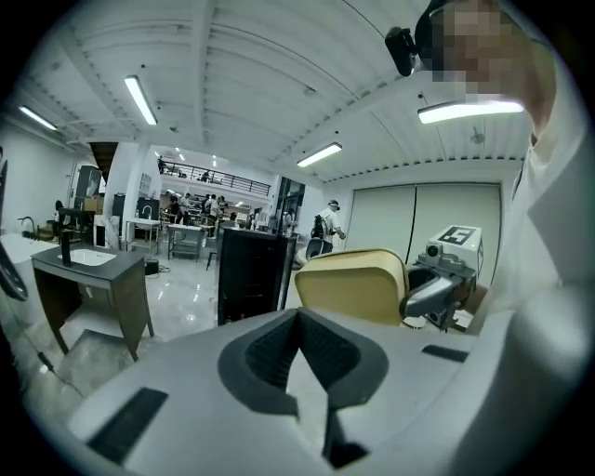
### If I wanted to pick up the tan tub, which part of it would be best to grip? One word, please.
Rim

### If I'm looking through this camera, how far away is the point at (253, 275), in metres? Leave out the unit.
0.99

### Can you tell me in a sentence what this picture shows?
It is a fisheye view from a gripper in a bright, white workshop-like room, with a tan tub, a desk with a white basin, and people working in the background.

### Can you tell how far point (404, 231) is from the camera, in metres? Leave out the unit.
2.76

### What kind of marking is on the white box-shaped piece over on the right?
A black-and-white square marker

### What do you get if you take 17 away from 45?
Taking 17 away from 45 leaves 28.

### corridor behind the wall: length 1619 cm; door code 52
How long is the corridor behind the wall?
The corridor is 1619 cm long.

